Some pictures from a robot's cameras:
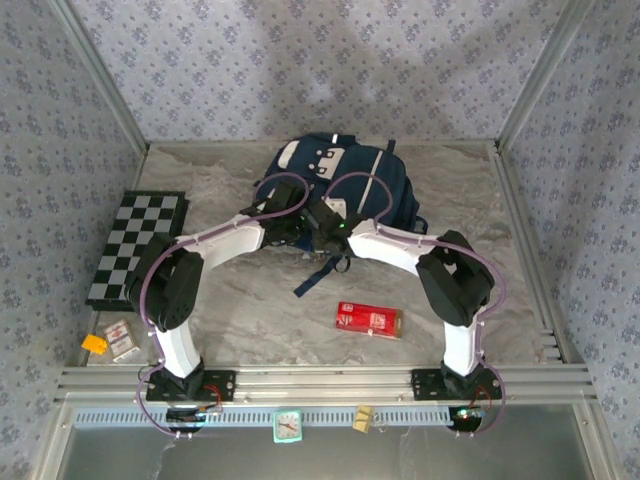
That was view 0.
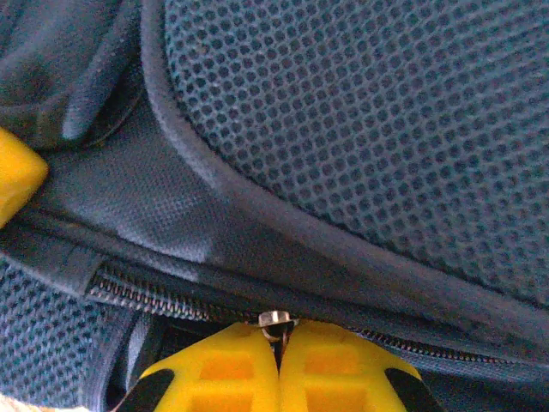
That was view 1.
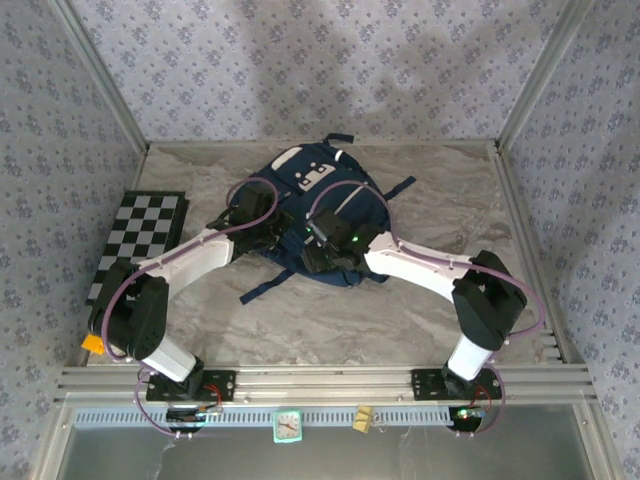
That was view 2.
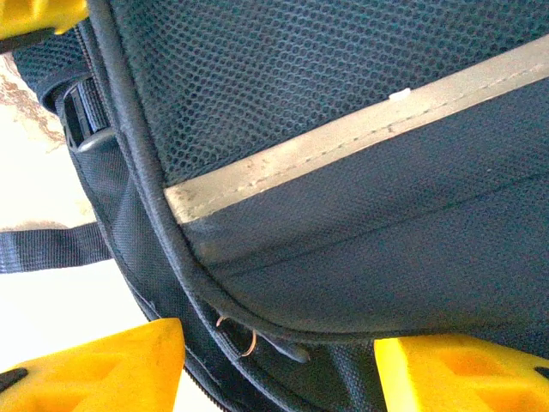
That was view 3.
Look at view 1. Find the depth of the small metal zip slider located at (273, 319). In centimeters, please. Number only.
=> 8.0
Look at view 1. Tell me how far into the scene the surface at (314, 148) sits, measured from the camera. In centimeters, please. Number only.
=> 6.9
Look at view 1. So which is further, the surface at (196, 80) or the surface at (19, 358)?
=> surface at (19, 358)
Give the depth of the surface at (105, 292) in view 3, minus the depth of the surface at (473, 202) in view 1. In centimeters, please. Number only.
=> 12.8
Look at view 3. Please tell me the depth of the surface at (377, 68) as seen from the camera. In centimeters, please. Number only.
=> 7.0
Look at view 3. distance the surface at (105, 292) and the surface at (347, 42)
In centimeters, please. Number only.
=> 19.0
